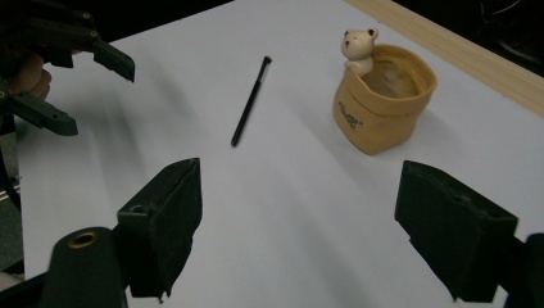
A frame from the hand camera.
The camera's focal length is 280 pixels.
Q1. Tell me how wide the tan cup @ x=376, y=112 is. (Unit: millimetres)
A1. 74 mm

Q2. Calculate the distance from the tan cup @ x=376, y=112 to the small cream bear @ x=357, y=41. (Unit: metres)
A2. 0.060 m

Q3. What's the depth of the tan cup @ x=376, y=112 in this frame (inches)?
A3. 9.2 in

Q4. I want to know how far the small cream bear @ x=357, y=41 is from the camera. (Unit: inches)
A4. 9.0 in

